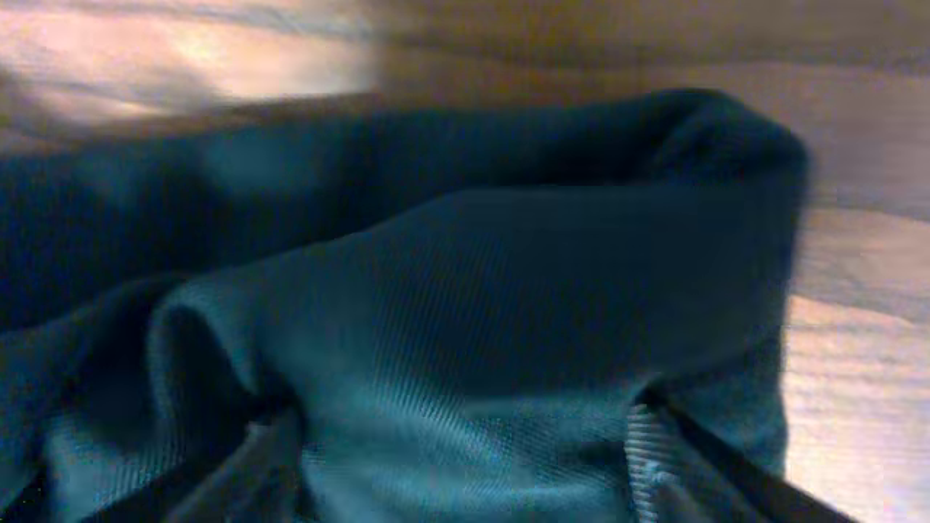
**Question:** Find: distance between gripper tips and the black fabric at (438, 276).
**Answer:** Close to 0.035 m.

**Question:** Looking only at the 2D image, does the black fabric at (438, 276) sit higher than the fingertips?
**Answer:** Yes.

